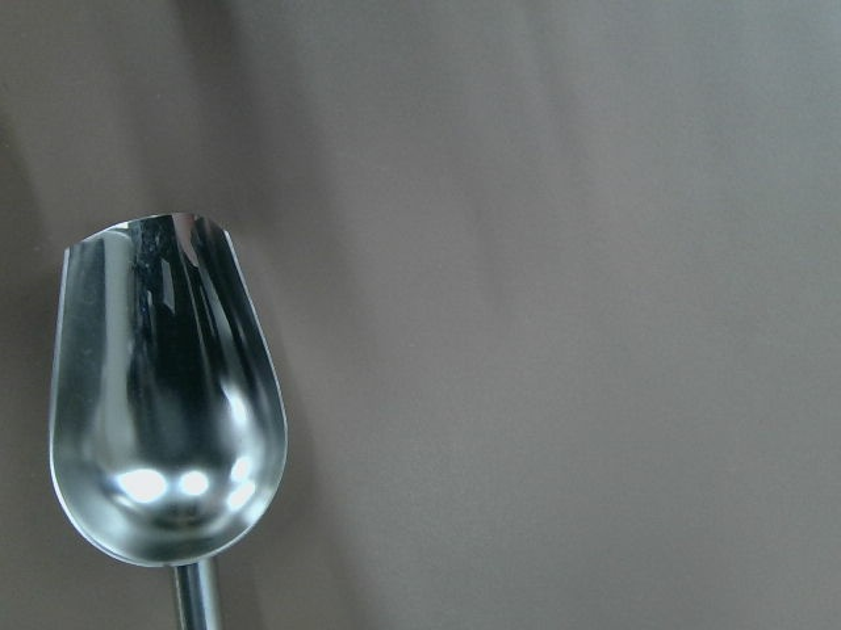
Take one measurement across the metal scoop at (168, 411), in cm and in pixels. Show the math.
Real span ≈ 14.6 cm
Opposite edges: (168, 215), (168, 565)
Span in pixels = 565 − 215 = 350 px
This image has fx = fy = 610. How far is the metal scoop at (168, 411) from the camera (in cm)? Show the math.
Distance from the camera = focal length × real span ÷ span in pixels = 610 × 14.6 ÷ 350 = 25.4 cm
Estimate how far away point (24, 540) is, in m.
0.286
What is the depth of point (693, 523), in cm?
30.2
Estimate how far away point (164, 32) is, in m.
0.266
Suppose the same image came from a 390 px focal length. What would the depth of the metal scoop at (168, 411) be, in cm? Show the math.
Distance from the camera = focal length × real span ÷ span in pixels = 390 × 14.6 ÷ 350 = 16.3 cm
